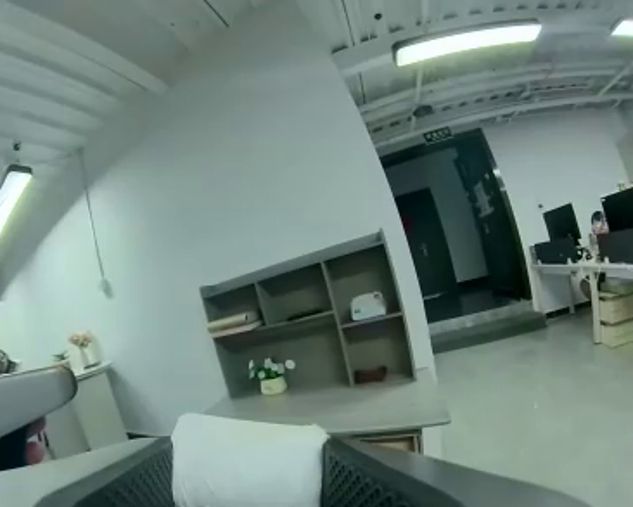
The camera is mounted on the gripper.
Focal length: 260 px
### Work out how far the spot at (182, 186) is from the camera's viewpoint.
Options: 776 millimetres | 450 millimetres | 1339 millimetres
1339 millimetres

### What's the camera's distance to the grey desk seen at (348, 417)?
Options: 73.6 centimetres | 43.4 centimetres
73.6 centimetres

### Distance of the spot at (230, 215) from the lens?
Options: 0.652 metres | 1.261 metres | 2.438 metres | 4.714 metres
1.261 metres

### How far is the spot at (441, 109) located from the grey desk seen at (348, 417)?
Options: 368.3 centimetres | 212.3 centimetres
368.3 centimetres

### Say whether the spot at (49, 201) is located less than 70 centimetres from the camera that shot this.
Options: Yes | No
No

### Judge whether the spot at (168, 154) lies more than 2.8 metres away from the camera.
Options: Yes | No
No

